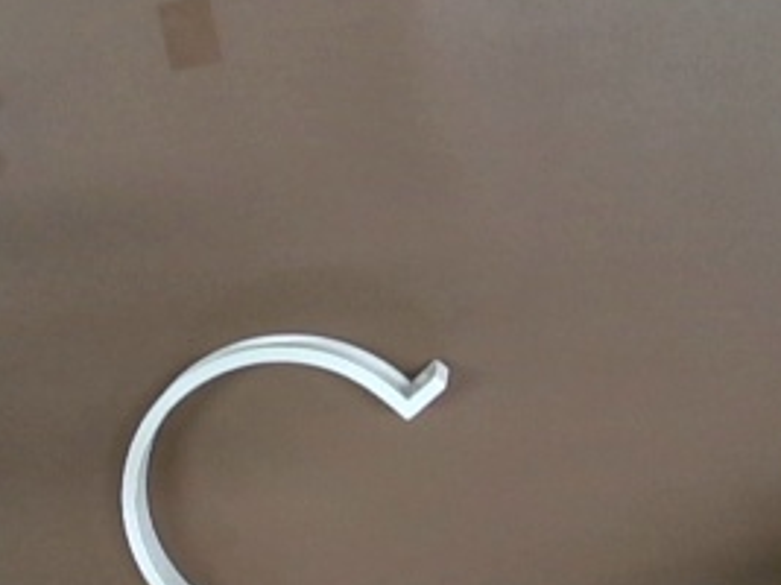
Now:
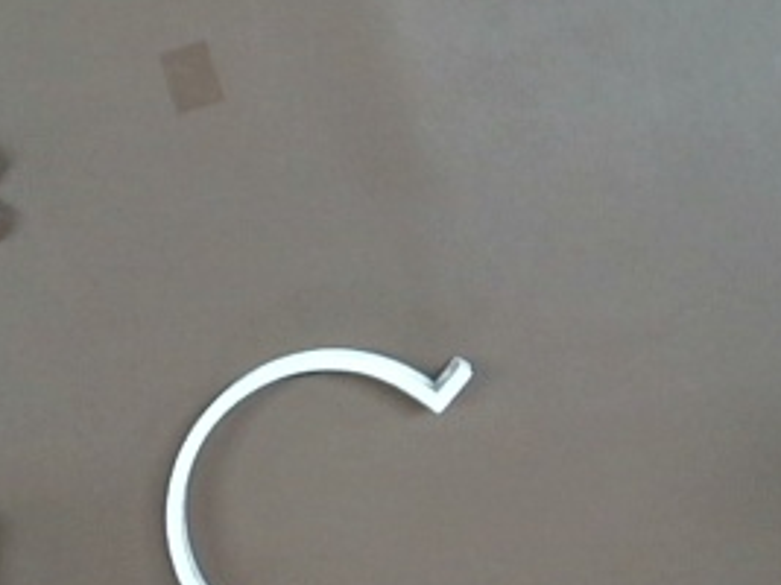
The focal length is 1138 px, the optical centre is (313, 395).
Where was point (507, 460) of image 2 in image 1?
[476, 467]
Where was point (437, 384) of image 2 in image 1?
[412, 388]
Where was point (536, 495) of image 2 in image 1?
[501, 505]
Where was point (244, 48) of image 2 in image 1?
[247, 7]
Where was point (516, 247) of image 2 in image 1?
[515, 253]
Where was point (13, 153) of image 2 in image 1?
out of view
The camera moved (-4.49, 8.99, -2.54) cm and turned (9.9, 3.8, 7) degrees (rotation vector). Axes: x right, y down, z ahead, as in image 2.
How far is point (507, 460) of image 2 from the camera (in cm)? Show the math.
In image 1: (476, 467)
Lens distortion: small
Corrected for the turn = (476, 467) rotated by (-9.9, -3.8, -7) degrees = (423, 650)
Parallax in y = 650 - 460 = 190 px
Pixels from centre = 650 - 395 = 255 px
Depth = (focal length * move down - pixels from centre * move ahead) / parallax = (1138 * 8.99 - 255 * (-2.54)) / 190 = (10230.62 - (-647.7)) / 190 = 10878.32 / 190 = 57.3 cm
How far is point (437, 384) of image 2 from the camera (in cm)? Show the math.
In image 1: (412, 388)
Lens distortion: small
Corrected for the turn = (412, 388) rotated by (-9.9, -3.8, -7) degrees = (348, 578)
Parallax in y = 578 - 384 = 194 px
Pixels from centre = 578 - 395 = 183 px
Depth = (focal length * move down - pixels from centre * move ahead) / parallax = (1138 * 8.99 - 183 * (-2.54)) / 194 = (10230.62 - (-464.82)) / 194 = 10695.44 / 194 = 55.1 cm
